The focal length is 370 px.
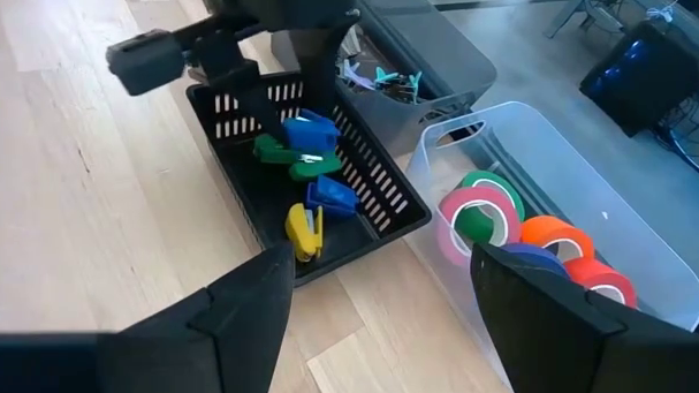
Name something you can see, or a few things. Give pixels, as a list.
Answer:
- clear bin [630,219]

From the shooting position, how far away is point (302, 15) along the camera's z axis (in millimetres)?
199

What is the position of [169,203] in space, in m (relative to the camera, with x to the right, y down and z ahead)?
(-0.125, 0.005, 0.261)

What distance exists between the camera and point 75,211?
0.239m

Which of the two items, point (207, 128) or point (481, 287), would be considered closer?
point (481, 287)

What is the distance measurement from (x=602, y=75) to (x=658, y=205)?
88.1cm

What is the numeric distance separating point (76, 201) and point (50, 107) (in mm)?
85

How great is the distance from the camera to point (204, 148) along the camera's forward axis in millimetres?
294

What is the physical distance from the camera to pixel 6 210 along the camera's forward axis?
0.227 meters

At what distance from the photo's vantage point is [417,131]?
307mm

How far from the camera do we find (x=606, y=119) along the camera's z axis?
2.339 metres

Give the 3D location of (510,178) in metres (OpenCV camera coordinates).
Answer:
(0.155, -0.018, 0.357)

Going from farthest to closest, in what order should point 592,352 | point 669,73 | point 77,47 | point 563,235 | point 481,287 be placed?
1. point 669,73
2. point 77,47
3. point 563,235
4. point 481,287
5. point 592,352

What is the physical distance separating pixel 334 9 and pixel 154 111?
17.6 centimetres

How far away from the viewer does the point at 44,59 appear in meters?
0.294

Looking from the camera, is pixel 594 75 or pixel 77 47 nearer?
pixel 77 47

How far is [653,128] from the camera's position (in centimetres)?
239.6

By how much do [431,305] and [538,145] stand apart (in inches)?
6.69
